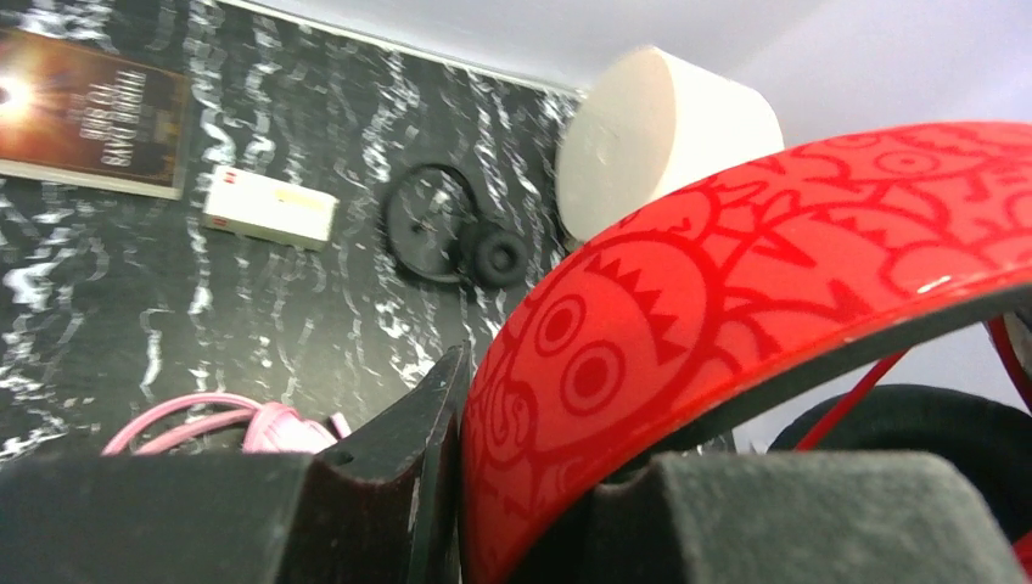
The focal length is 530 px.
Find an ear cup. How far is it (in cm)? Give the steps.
Pixel: (492, 248)
Endpoints: (460, 253), (528, 253)
Apparent size = 528 - 460 = 68 px
True size ≈ 7.8 cm
Depth = focal length × true size / apparent size = 530 × 7.8 / 68 = 60.8 cm
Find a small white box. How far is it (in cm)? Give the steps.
Pixel: (259, 207)
Endpoints: (263, 238), (276, 180)
Apparent size = √((276 - 263)² + (238 - 180)²) = 59 px
True size ≈ 6.0 cm
Depth = focal length × true size / apparent size = 530 × 6.0 / 59 = 53.9 cm
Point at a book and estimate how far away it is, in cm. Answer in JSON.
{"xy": [91, 104], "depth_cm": 48.6}
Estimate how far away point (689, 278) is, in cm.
6.9
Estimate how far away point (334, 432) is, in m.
0.52
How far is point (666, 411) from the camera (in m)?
0.06
